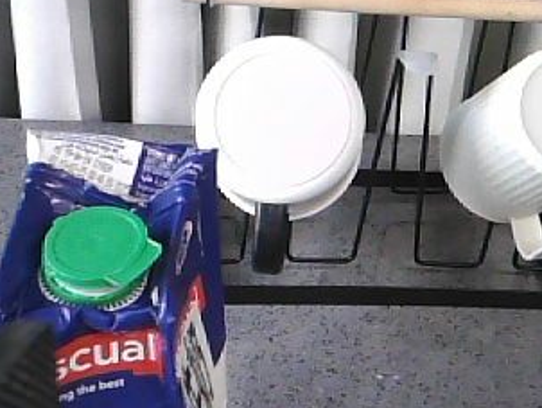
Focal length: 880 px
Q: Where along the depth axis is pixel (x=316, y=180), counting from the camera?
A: 43.3 centimeters.
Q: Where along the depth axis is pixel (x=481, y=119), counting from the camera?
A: 46.5 centimeters.
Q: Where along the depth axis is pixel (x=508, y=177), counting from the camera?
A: 45.7 centimeters.
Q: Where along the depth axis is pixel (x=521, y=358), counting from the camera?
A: 50.4 centimeters.
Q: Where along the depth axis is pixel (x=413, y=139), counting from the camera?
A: 67.9 centimeters.
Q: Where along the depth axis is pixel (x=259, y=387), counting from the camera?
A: 48.0 centimeters.
